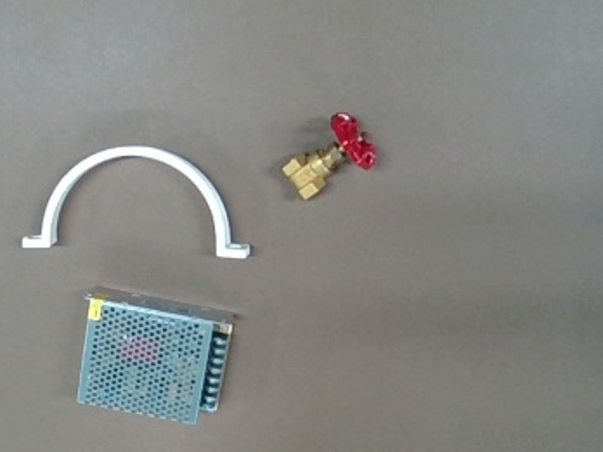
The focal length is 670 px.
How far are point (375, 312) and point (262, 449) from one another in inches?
6.67

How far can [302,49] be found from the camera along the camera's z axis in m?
0.572

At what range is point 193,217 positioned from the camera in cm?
59.0

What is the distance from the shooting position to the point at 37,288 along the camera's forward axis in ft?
1.948

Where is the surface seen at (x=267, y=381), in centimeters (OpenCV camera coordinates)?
(-3.2, 14.5, 61.8)

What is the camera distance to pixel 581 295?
24.29 inches

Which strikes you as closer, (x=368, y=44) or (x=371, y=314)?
(x=368, y=44)

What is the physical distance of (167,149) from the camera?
58.0 cm

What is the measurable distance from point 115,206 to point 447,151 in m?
0.292

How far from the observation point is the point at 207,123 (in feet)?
1.896

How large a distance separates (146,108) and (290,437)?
0.329 meters

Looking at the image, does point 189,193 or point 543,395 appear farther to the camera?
point 543,395

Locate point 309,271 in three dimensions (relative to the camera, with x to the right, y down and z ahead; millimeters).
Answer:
(5, 41, 603)

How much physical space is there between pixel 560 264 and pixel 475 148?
5.04 inches

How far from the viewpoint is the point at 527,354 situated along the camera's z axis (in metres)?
0.623

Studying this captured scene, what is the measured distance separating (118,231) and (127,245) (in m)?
0.015

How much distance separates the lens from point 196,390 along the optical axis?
0.580m

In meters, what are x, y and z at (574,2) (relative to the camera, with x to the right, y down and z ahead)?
(0.218, -0.180, 0.576)

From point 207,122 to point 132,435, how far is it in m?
0.304

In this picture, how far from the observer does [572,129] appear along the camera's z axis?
23.35 inches
